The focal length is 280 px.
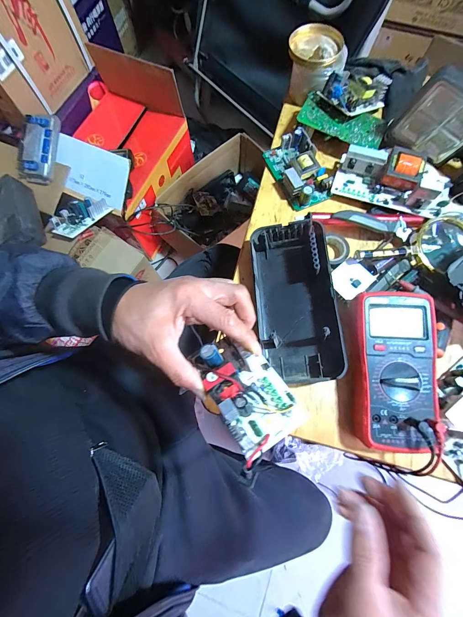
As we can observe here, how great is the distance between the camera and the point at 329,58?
0.42 metres

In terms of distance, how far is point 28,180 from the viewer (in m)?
0.75

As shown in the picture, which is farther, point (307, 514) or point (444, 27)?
point (444, 27)

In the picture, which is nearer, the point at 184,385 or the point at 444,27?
the point at 184,385

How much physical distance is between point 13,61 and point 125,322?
2.699ft

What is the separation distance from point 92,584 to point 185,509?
19.9 cm

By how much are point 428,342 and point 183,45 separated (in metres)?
1.41

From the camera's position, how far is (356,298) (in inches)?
13.96

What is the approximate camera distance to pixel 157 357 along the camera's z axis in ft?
0.81

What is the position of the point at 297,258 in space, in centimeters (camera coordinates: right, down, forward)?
(9.5, -7.3, 40.2)

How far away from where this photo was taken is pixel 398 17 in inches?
34.40

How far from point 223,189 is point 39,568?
1034mm

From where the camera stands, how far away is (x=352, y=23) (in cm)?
58.1

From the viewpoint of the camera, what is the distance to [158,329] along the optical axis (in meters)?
0.25

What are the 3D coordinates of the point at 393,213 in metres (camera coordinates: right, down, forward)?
(0.244, -0.143, 0.417)

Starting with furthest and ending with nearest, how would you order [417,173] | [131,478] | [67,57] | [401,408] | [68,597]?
[67,57] → [417,173] → [131,478] → [401,408] → [68,597]

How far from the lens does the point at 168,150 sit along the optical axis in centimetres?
83.5

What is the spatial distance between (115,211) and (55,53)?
434 mm

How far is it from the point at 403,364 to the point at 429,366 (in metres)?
0.03

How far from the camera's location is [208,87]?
3.363 feet

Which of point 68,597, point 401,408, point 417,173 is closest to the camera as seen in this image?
point 68,597

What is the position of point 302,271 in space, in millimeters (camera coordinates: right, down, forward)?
(101, -53, 394)
